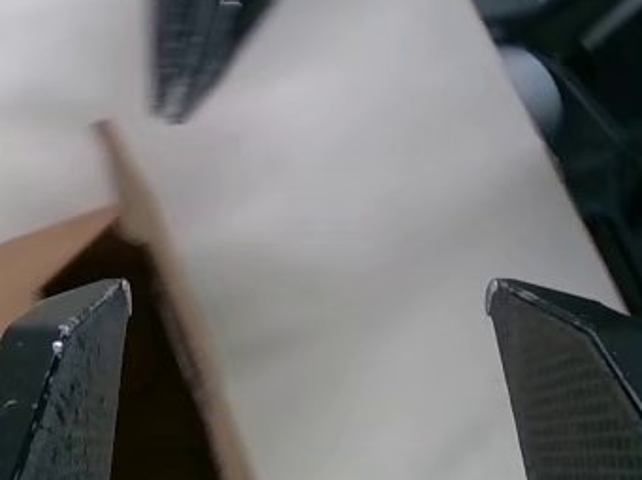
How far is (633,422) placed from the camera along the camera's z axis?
0.068 meters

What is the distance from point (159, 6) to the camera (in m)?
0.170

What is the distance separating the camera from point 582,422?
7.7cm

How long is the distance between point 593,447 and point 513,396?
25 mm

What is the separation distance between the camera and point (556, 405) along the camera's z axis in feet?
0.275

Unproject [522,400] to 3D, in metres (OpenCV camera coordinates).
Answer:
(0.025, 0.020, 0.095)

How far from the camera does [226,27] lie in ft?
0.545

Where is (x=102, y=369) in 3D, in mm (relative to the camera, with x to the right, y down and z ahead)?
(-25, 15, 83)

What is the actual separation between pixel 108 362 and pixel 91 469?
0.045ft

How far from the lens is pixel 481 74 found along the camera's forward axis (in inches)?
12.74

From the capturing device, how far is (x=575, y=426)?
0.079 metres

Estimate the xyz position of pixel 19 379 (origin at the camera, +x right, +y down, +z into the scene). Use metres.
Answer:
(-0.028, 0.013, 0.066)

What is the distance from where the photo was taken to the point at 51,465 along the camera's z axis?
65 mm

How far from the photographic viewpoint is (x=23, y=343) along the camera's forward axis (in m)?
0.071
